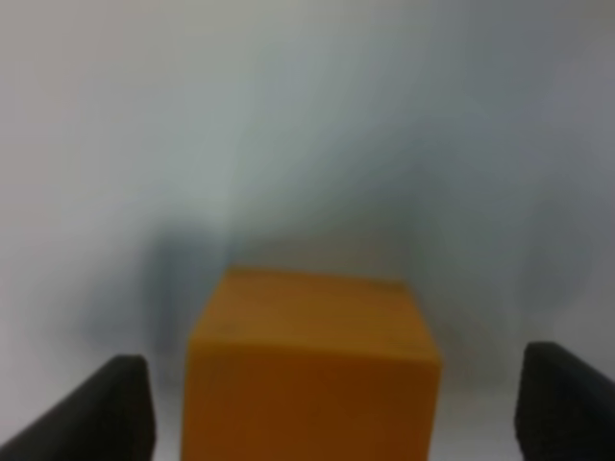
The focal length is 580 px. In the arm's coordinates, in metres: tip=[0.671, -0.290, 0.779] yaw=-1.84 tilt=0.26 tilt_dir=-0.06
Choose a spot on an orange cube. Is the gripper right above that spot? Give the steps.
Orange cube: at (312, 365)
Spot straight below the gripper: (321, 376)
Gap right in the picture: about -0.002 m
Gap up in the picture: about 0.013 m
Picture right, in the arm's axes = (cos(yaw), sin(yaw)) = (cos(-1.84), sin(-1.84)) = (-0.266, -0.964)
Picture up, in the arm's axes = (-sin(yaw), cos(yaw)) = (0.964, -0.266)
Move = gap right * picture right + gap up * picture up = -0.002 * (-0.266, -0.964) + 0.013 * (0.964, -0.266) = (0.013, -0.002) m
New position = tip + move = (0.671, -0.290) + (0.013, -0.002) = (0.684, -0.292) m
Length of the move = sqrt(0.013^2 + (-0.002)^2) = 0.013 m
Lined up (within 0.02 m)? 0.013 < 0.02, so yes
